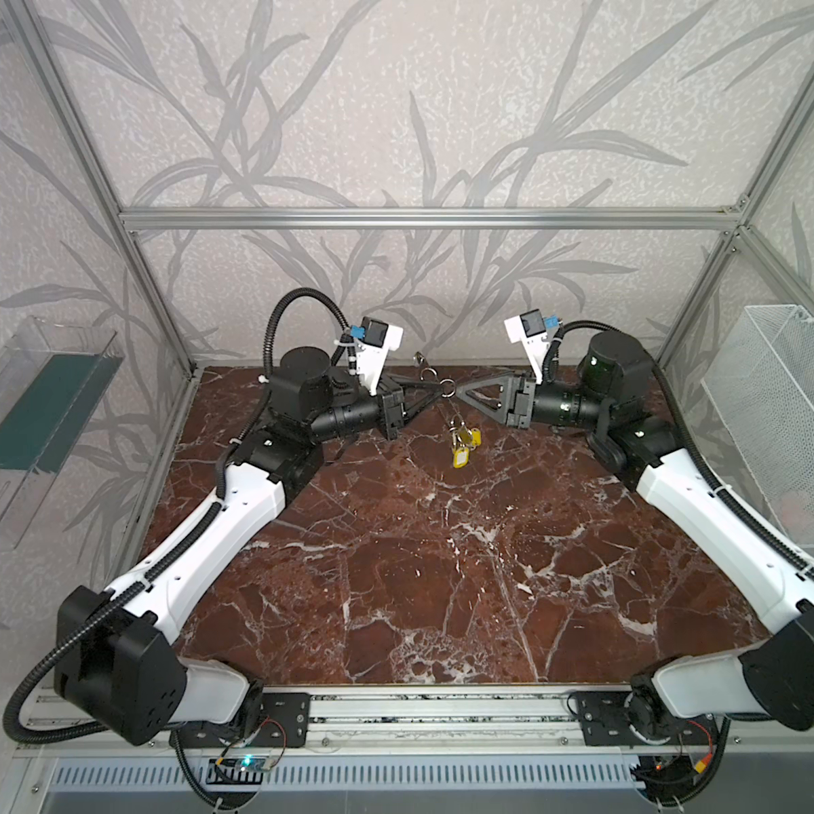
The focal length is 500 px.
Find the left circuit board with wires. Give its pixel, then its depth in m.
(264, 746), 0.723 m
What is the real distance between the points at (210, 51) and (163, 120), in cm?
14.6
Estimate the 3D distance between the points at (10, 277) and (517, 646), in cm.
96.6
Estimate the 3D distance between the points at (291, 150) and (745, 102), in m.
0.779
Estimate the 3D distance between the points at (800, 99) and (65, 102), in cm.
119.2
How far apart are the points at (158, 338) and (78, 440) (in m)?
0.526
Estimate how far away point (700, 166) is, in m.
0.921
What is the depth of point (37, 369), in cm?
78.1
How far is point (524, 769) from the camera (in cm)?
71.5
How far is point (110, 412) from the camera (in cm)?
97.5
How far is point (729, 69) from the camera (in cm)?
80.5
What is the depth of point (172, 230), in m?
1.009
